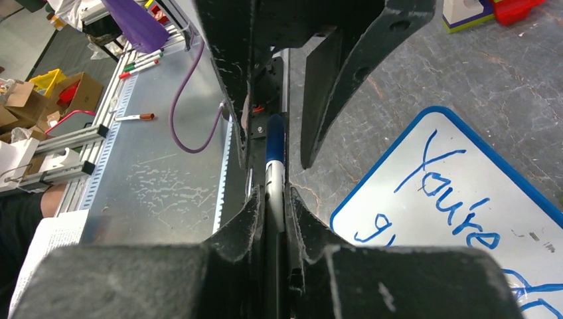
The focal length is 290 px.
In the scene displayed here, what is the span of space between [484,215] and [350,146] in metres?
0.25

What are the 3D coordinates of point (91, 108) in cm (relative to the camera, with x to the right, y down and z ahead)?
(-168.9, -46.4, 255.6)

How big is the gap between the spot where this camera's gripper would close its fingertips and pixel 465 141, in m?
0.18

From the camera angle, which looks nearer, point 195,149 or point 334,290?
point 334,290

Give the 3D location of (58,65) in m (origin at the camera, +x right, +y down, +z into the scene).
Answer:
(-2.712, -1.159, 3.473)

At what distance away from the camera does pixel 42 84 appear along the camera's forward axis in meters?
2.76

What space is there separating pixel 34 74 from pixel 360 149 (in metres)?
4.76

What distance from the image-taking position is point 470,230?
235 mm

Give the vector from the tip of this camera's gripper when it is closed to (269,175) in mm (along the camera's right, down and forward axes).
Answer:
(-4, -9, 6)

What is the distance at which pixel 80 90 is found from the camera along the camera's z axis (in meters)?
2.49

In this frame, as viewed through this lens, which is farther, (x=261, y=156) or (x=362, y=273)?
(x=261, y=156)

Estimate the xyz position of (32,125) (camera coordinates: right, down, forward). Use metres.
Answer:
(-2.032, -0.288, 2.331)

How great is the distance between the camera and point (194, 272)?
32 mm

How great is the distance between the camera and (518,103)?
1.271 feet

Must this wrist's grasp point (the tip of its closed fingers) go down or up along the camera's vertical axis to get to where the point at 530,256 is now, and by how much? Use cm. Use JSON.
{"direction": "down", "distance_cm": 5.1}

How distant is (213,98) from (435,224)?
20.55 inches

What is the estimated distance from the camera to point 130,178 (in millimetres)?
628

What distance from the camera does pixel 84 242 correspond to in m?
0.59

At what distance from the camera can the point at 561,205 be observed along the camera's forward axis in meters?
0.32

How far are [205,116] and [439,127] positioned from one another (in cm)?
48.5

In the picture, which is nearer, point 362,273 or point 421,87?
point 362,273

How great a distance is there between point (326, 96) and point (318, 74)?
22 millimetres

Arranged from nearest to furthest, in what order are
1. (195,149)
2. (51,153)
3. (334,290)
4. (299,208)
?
1. (334,290)
2. (299,208)
3. (195,149)
4. (51,153)

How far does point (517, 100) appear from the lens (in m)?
0.39

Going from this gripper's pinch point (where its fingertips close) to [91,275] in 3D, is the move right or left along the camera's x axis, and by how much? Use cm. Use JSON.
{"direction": "left", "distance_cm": 2.0}

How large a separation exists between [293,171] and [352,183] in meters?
0.10

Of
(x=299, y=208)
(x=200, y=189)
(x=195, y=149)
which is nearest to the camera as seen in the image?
(x=299, y=208)
